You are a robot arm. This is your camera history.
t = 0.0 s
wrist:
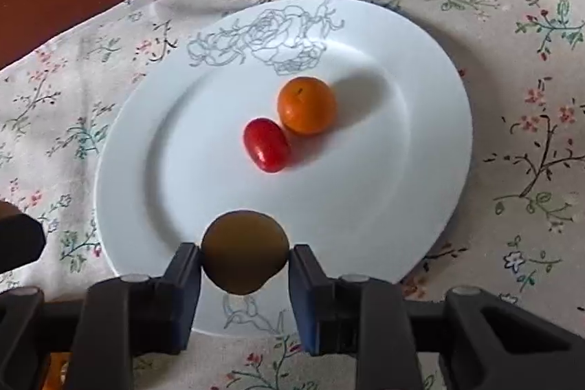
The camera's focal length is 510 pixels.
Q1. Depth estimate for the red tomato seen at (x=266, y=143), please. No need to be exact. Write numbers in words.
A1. twenty-five centimetres

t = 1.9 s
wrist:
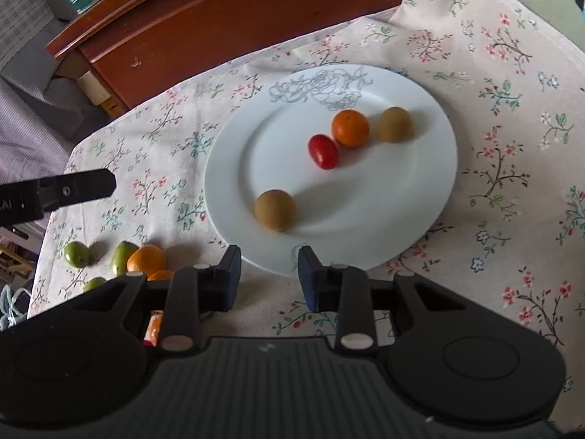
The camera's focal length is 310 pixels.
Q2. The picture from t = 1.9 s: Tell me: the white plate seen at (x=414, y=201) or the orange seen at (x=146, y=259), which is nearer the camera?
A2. the white plate

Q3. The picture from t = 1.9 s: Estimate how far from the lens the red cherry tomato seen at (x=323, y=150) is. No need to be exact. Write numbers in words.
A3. twenty-two centimetres

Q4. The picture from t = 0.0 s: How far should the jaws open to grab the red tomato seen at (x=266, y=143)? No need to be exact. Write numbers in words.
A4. two centimetres

